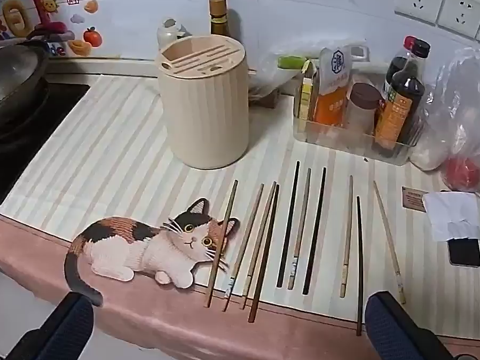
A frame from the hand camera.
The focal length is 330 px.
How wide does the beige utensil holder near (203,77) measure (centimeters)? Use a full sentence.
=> The width across the beige utensil holder near (203,77) works out to 13.8 cm.
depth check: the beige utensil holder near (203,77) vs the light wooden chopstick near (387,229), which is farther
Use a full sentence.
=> Comparing the light wooden chopstick near (387,229) and the beige utensil holder near (203,77), the more distant object is the light wooden chopstick.
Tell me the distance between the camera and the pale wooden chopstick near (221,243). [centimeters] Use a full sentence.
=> The pale wooden chopstick near (221,243) sits 51.3 cm from the camera.
